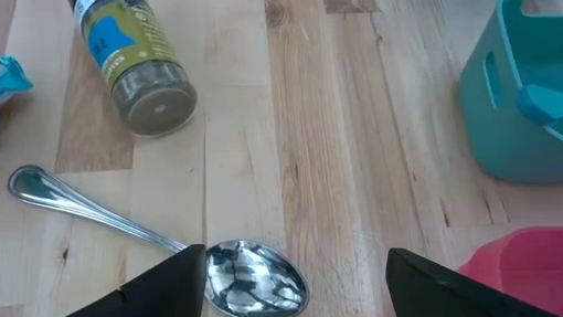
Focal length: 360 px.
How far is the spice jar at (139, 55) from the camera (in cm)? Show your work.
Physical span ~ 3.8 cm
Edges: (103, 74), (166, 43)
Span in pixels = sqrt((166 - 103)**2 + (74 - 43)**2) = 70 px
Distance from the camera = focal length * physical span / span in pixels = 360 * 3.8 / 70 = 19.5 cm
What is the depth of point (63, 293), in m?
0.186
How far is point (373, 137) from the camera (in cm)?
22.3
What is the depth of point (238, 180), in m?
0.211
